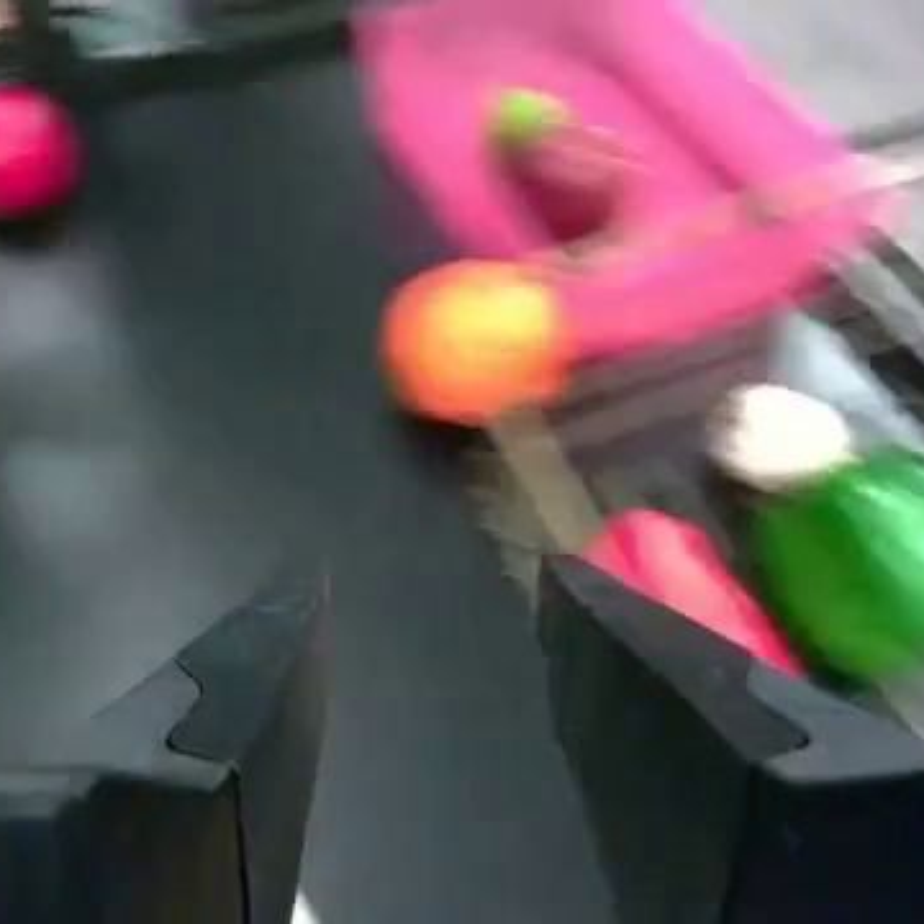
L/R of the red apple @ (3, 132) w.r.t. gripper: left
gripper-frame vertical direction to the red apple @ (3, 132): up
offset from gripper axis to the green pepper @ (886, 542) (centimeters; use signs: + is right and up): [17, -7]
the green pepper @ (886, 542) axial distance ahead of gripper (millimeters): 164
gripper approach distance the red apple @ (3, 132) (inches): 15
